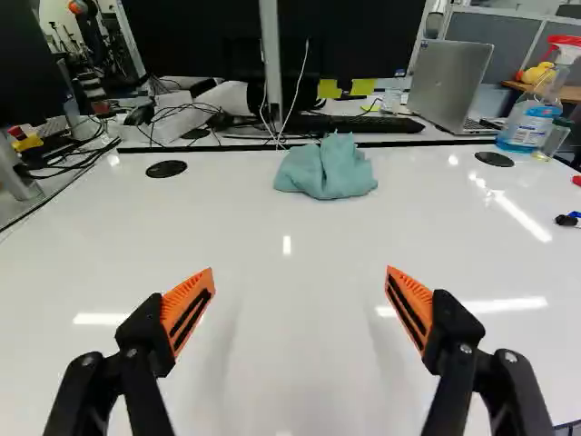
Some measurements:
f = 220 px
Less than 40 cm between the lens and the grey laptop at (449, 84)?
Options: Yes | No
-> No
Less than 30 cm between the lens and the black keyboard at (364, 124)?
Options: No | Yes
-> No
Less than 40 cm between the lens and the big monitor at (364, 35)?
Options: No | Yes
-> No
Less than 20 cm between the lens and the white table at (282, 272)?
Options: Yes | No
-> No
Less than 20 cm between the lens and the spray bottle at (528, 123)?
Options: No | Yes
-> No
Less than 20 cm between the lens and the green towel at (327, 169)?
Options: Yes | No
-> No
